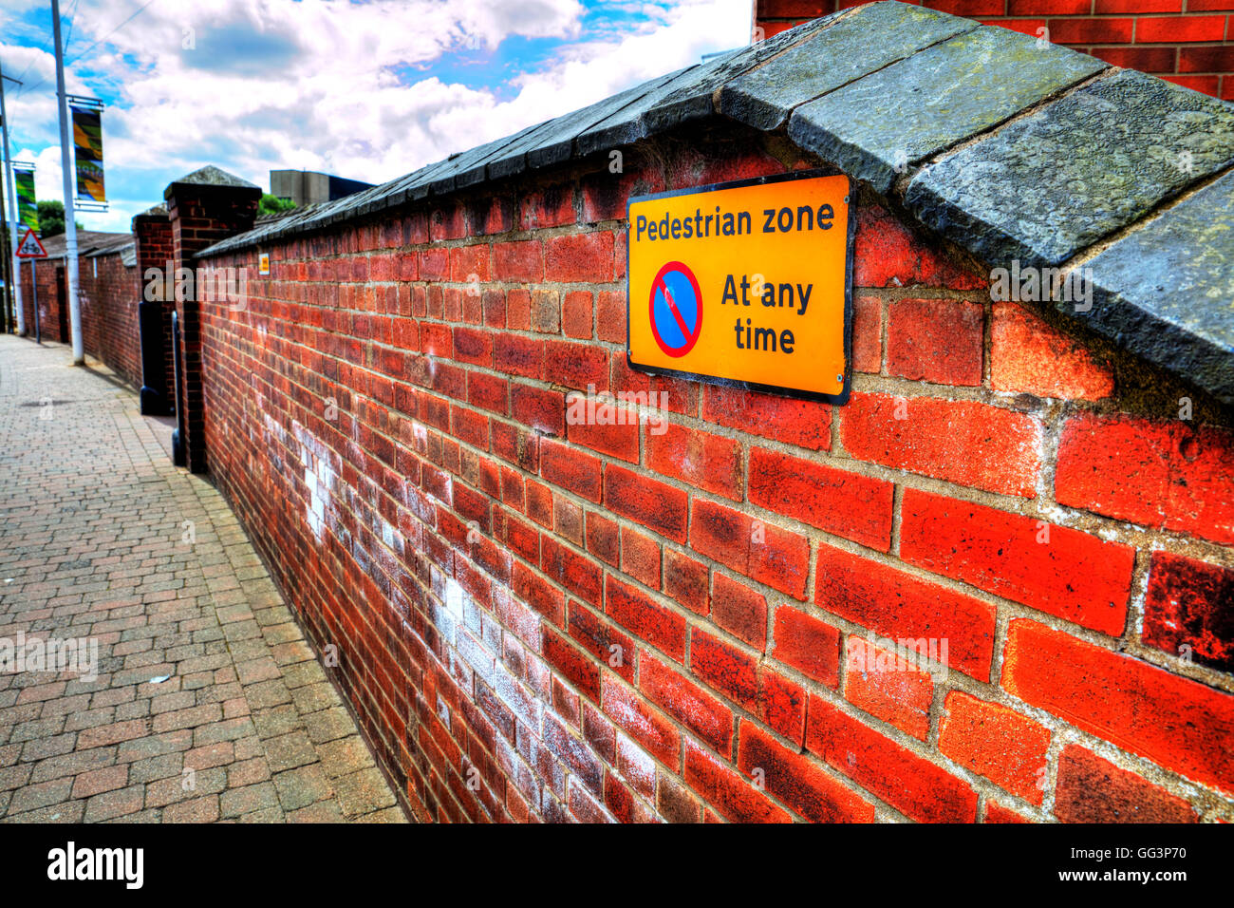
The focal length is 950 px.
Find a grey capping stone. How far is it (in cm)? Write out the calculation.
Pixel: (934, 101)
Edge pixels: (803, 147), (1099, 61)
Size in the image = √((1099 − 803)² + (147 − 61)²) = 308 px
True size ≈ 28.4 cm
Distance from the camera = focal length × true size / size in the image = 950 × 28.4 / 308 = 87.6 cm
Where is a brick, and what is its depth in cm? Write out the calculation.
Pixel: (1020, 558)
Edge pixels: (902, 519), (1127, 595)
Size in the image = √((1127 − 902)² + (595 − 519)²) = 237 px
True size ≈ 20.3 cm
Distance from the camera = focal length × true size / size in the image = 950 × 20.3 / 237 = 81.4 cm
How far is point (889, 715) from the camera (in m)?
0.943
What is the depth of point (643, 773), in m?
1.318
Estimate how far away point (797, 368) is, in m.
0.998
